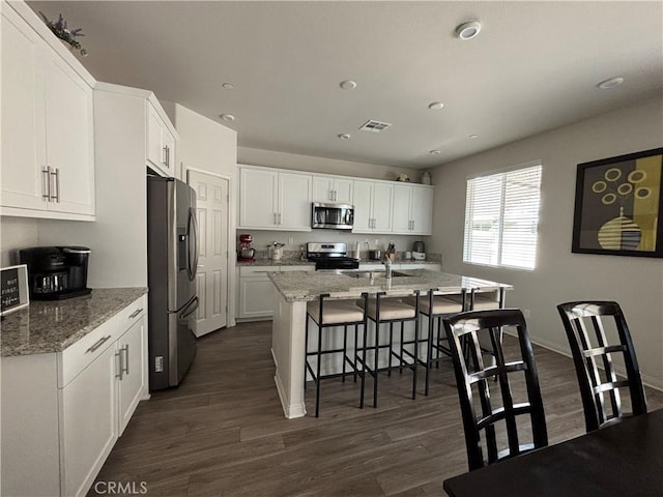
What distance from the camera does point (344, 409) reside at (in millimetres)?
2178

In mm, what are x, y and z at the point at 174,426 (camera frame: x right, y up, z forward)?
(-1081, -1224, 1927)

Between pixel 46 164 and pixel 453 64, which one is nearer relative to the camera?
pixel 46 164

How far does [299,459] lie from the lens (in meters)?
1.68

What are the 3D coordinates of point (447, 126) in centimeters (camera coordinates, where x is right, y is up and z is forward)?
(142, 149, 343)

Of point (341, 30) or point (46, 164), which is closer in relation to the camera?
point (46, 164)

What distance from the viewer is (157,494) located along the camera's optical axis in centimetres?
143

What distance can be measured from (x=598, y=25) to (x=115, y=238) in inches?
138

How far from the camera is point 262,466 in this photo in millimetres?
1624

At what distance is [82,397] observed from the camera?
1.30 meters

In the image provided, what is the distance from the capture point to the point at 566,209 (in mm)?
3326

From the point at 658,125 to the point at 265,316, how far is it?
487 cm

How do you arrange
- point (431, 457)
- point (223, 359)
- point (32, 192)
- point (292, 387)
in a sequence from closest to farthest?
point (32, 192) → point (431, 457) → point (292, 387) → point (223, 359)

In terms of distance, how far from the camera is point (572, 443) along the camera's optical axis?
2.82 ft

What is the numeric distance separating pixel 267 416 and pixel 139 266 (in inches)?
57.8

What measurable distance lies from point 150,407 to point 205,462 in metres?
0.80

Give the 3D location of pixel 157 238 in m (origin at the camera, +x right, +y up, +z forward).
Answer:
(-1.36, 0.08, 2.19)

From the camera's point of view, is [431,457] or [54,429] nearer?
[54,429]

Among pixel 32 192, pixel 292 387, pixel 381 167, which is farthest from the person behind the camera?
pixel 381 167

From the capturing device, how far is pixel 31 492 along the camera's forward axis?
3.77 ft

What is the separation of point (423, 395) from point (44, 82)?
3.28m

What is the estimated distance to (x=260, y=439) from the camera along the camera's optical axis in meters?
1.83

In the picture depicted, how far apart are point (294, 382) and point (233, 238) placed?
7.84 ft
